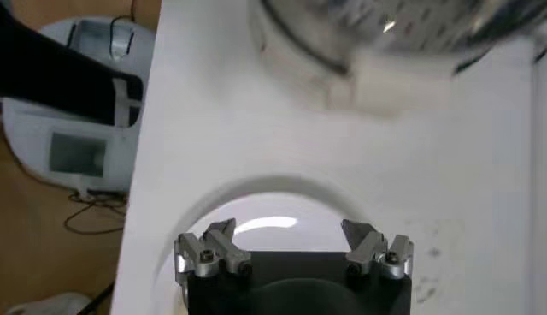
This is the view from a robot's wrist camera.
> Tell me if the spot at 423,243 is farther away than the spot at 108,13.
no
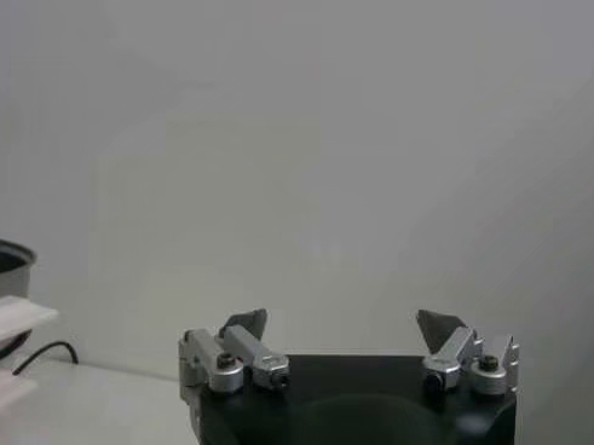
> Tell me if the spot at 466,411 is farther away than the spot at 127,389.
no
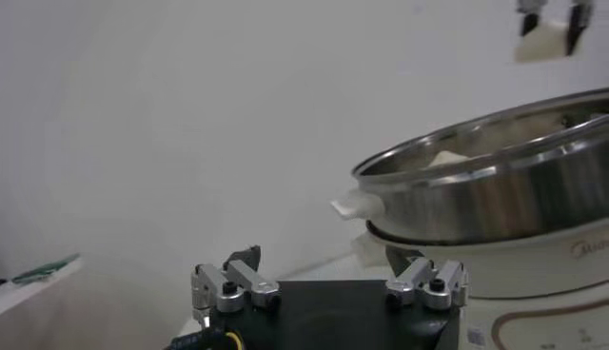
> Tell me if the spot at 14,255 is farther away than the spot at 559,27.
yes
